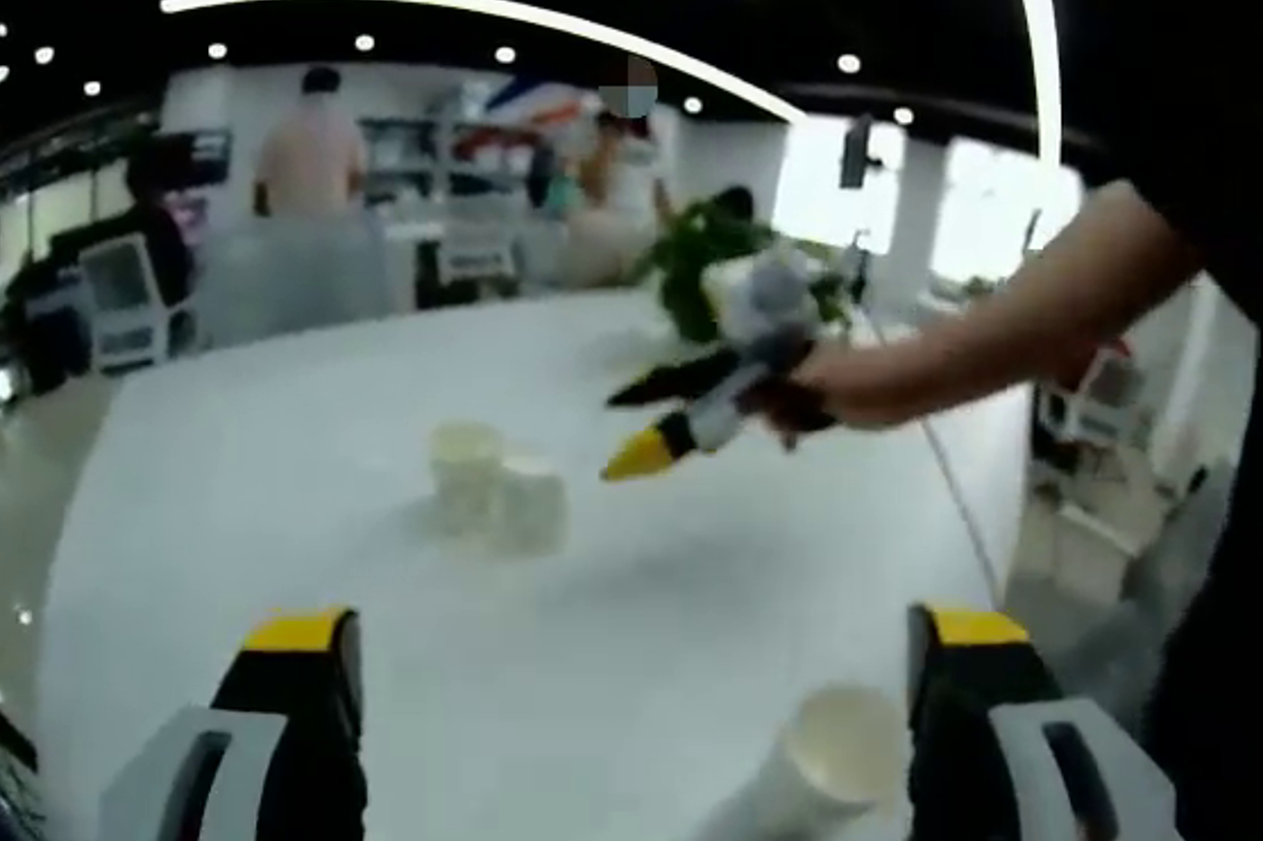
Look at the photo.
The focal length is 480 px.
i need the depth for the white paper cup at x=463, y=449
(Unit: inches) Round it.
16 in
